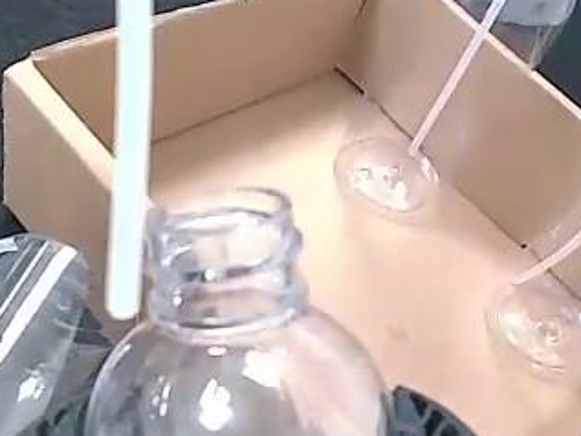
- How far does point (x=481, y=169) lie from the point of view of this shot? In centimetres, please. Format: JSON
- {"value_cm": 29.1}
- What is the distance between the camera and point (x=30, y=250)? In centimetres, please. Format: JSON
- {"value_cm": 19.7}
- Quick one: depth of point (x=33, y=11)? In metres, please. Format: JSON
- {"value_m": 0.282}
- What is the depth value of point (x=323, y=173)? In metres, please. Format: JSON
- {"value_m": 0.286}
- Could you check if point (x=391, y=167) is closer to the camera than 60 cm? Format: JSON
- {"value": true}
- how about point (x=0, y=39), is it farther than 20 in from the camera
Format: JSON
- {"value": false}
